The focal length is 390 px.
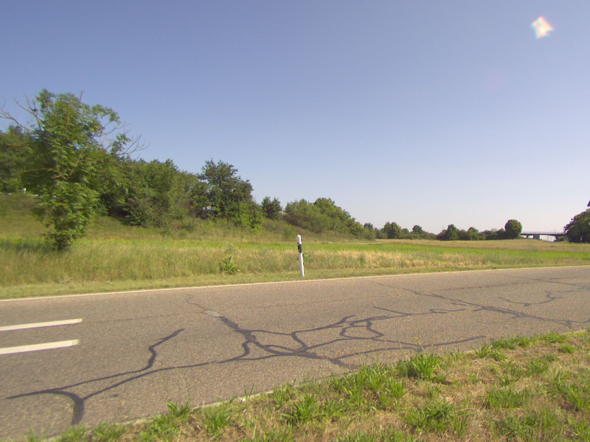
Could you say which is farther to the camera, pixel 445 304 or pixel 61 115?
pixel 61 115

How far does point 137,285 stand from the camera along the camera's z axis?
9.38m

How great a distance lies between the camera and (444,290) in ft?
29.3

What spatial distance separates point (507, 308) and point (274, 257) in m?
7.82

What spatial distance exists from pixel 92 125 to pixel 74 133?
0.64 metres

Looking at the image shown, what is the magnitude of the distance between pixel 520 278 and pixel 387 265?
4670 millimetres

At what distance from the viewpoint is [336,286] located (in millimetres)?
9466

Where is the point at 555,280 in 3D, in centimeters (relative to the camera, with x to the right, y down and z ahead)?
(723, 159, 1035)

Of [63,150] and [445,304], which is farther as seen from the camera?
[63,150]

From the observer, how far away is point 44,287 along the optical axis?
9343mm

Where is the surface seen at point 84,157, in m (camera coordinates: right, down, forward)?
(-6.21, -1.80, 12.28)

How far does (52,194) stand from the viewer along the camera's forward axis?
37.9ft

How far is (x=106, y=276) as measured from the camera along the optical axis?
1096 centimetres

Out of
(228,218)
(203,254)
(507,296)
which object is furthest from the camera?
(228,218)

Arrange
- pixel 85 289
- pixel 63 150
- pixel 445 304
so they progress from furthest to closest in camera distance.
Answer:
pixel 63 150
pixel 85 289
pixel 445 304

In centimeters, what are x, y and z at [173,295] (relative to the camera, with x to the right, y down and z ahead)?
(-249, 148, 831)

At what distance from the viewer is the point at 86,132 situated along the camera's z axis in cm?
1243

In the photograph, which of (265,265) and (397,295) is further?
(265,265)

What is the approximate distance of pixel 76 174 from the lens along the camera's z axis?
38.7 ft

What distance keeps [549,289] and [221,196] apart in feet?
173

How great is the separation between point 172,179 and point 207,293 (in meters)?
41.0

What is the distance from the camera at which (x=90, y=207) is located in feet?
38.4

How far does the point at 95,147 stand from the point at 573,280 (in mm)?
14464
